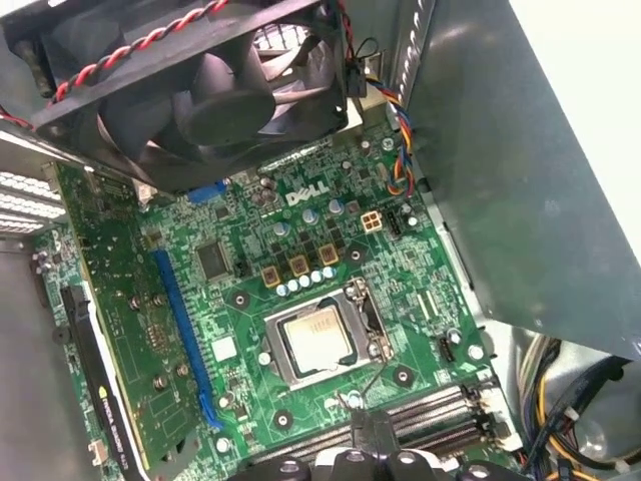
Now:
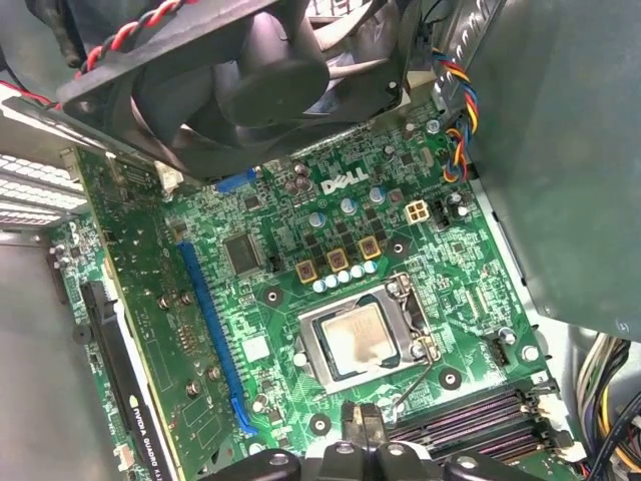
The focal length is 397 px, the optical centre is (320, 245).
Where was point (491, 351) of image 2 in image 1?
[440, 350]
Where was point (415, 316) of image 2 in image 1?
[370, 317]
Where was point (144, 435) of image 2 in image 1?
[112, 423]
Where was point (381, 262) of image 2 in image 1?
[340, 267]
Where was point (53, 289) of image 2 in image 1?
[35, 293]
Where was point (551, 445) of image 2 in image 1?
[491, 436]
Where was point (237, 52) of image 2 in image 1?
[189, 85]
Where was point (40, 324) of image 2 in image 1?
[21, 325]
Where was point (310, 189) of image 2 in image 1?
[276, 201]
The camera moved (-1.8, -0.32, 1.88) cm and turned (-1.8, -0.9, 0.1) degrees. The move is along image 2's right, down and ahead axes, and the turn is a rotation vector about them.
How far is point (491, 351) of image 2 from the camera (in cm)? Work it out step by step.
Same point in image 1: (440, 350)
Lens distortion: small
With the camera's turn undone = (440, 350) rotated by (1.8, 0.9, -0.1) degrees = (446, 337)
Disparity in x = 446 - 491 = -45 px
Pixels from centre = 446 - 320 = 126 px
Depth = (focal length · move right - pixels from centre · move ahead) / disparity = (397 · (-1.8) - 126 · 1.88) / (-45) = (-714.6 - 236.88) / (-45) = -951.48 / (-45) = 21.1 cm
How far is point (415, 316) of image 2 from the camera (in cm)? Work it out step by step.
Same point in image 1: (370, 317)
Lens distortion: small
With the camera's turn undone = (370, 317) rotated by (1.8, 0.9, -0.1) degrees = (376, 304)
Disparity in x = 376 - 415 = -39 px
Pixels from centre = 376 - 320 = 56 px
Depth = (focal length · move right - pixels from centre · move ahead) / disparity = (397 · (-1.8) - 56 · 1.88) / (-39) = (-714.6 - 105.28) / (-39) = -819.88 / (-39) = 21.0 cm
